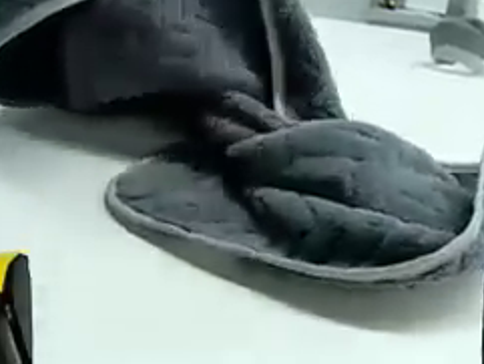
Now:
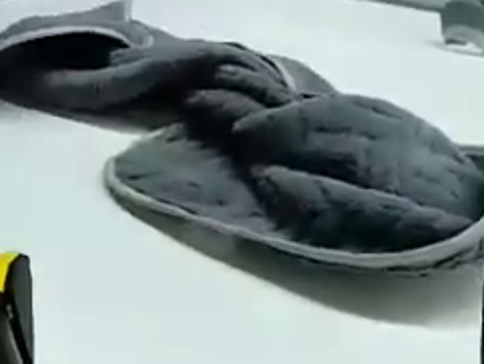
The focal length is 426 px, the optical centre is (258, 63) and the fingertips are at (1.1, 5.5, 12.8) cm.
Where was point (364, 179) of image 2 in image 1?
[351, 199]
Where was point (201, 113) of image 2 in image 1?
[197, 137]
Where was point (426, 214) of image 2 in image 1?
[411, 230]
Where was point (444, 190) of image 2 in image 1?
[428, 206]
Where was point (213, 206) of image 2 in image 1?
[209, 224]
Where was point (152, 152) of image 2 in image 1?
[151, 174]
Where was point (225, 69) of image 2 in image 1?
[219, 96]
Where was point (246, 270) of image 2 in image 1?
[240, 284]
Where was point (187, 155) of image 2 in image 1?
[184, 177]
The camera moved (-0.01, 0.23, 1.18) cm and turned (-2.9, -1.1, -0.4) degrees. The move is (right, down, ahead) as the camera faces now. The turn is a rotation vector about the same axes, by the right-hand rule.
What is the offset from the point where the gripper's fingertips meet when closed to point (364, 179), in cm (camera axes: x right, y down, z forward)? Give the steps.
Same point in image 1: (351, 199)
Lens distortion: small
With the camera's turn undone = (351, 199) rotated by (2.9, 1.1, 0.4) degrees = (357, 177)
Disparity in x = 357 - 364 = -7 px, too small to triangulate
Depth by eye ≈ 18.2 cm
Right of the camera ≈ 4.7 cm
Down from the camera ≈ 5.2 cm
From the fingertips = (right, down, depth) - fingertips = (4.7, 5.2, 18.2) - (1.1, 5.5, 12.8) = (3.6, -0.3, 5.4) cm
Would closing now pinch that exact spot? no
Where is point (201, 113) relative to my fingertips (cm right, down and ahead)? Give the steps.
Same point in image 1: (197, 137)
Lens distortion: small
With the camera's turn undone = (197, 137) rotated by (2.9, 1.1, 0.4) degrees = (205, 114)
Disparity in x = 205 - 201 = 4 px, too small to triangulate
Depth by eye ≈ 26.2 cm
Right of the camera = (x - centre x) × depth / focal length = (201 - 258) × 26.2 / 426 = -3.5 cm
Down from the camera = (y - centre y) × depth / focal length = (113 - 63) × 26.2 / 426 = 3.1 cm
From the fingertips = (right, down, depth) - fingertips = (-3.5, 3.1, 26.2) - (1.1, 5.5, 12.8) = (-4.6, -2.4, 13.4) cm
Would closing now pinch that exact spot? no
